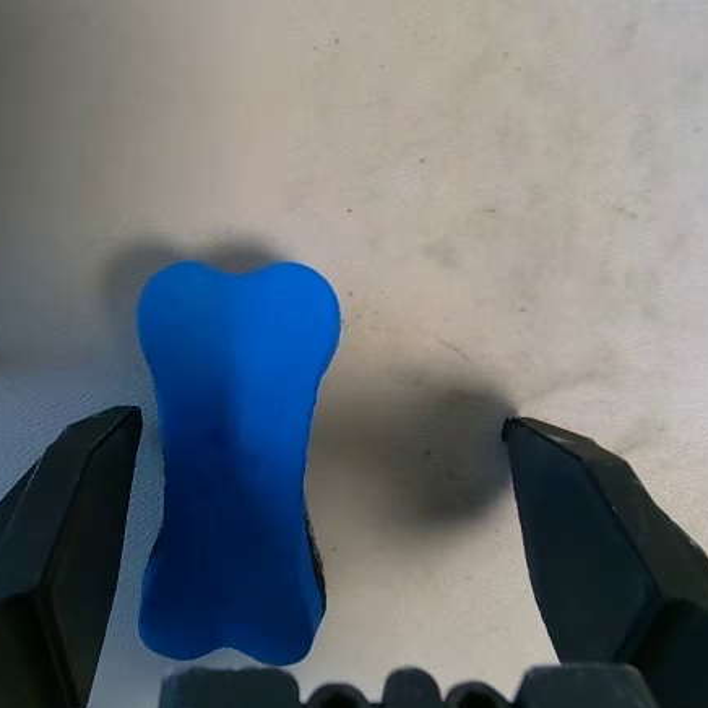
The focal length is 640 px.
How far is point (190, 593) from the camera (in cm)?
11.6
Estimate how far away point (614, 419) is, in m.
0.131
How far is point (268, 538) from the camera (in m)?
0.114
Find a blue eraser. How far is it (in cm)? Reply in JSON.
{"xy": [236, 473], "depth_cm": 11.2}
